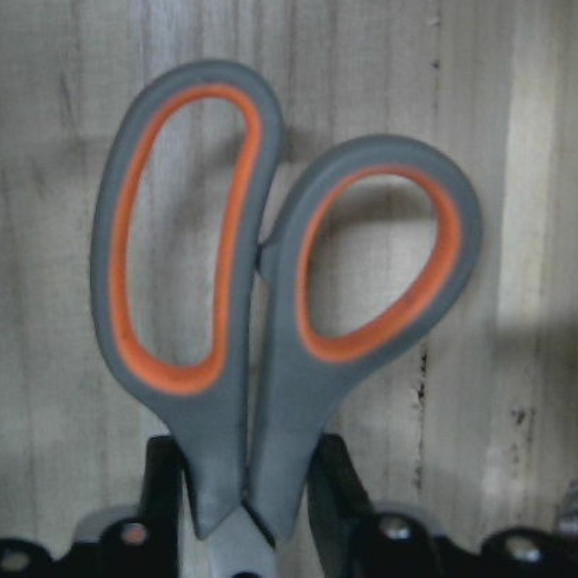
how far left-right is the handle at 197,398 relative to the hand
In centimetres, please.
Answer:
left: 1.1 centimeters
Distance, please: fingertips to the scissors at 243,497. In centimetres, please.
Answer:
~2.1 centimeters
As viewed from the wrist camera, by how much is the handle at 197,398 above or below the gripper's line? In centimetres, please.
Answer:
up: 2.8 centimeters
